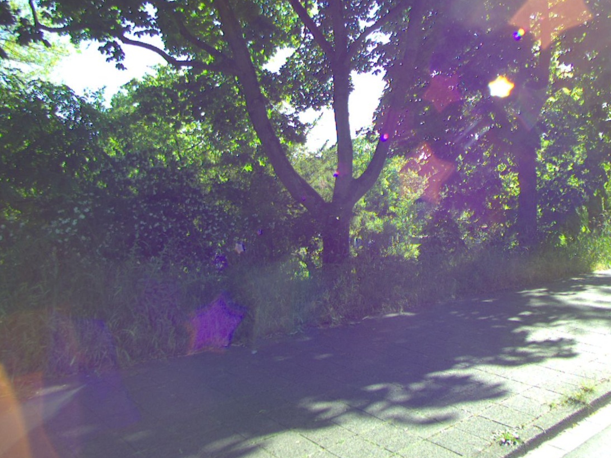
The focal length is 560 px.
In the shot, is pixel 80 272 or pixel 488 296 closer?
pixel 80 272

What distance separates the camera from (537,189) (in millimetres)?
13285

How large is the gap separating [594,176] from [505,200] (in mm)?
2326

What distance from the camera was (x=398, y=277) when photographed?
7889 mm

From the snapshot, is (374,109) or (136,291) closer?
(136,291)

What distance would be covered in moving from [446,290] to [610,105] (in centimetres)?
933

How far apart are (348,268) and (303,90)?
289 inches

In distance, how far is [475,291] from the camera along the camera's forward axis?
27.7 ft

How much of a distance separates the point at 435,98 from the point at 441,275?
5.16 meters

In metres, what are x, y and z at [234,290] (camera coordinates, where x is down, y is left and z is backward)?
(0.69, 0.85, -6.60)

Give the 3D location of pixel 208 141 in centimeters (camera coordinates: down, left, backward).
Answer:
(-244, 285, -1605)

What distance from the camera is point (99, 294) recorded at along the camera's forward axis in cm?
548

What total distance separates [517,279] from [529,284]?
224 mm

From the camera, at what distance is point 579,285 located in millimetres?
9307

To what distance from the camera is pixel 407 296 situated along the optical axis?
7514mm

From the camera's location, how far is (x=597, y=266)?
1163 cm

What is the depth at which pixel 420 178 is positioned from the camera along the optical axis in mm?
13925

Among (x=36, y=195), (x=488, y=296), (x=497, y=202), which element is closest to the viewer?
(x=36, y=195)

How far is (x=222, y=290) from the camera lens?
20.3 feet

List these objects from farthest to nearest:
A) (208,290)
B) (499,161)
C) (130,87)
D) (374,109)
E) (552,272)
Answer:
(130,87), (499,161), (374,109), (552,272), (208,290)

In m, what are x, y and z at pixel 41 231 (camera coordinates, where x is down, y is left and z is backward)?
(0.03, 3.14, -6.50)

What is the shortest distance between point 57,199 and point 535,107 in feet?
34.3

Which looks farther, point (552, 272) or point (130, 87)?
point (130, 87)
